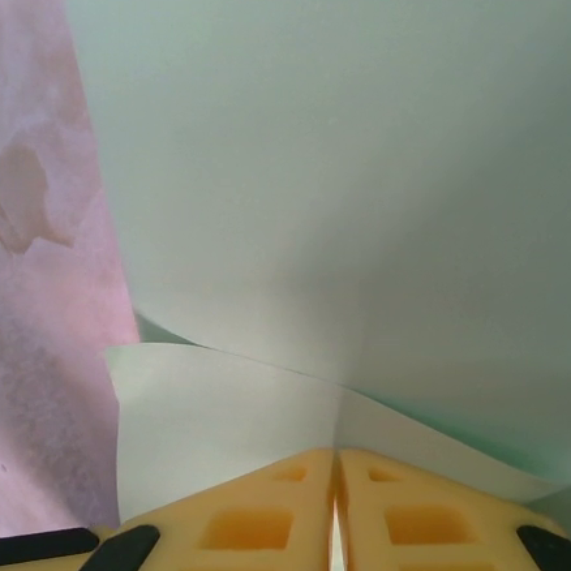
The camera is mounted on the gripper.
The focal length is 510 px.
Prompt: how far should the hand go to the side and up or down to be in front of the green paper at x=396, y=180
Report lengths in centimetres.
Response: 0.7 to the right, 5.4 up

